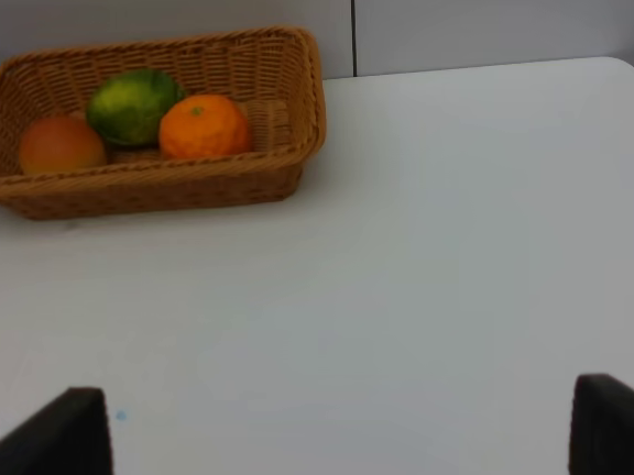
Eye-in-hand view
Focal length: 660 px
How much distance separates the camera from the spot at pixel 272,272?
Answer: Approximately 0.502 m.
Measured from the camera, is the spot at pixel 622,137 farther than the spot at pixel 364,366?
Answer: yes
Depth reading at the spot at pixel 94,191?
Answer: 0.516 m or so.
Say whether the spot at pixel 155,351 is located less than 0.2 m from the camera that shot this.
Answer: no
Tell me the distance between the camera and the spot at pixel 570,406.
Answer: I'd say 0.406 m.
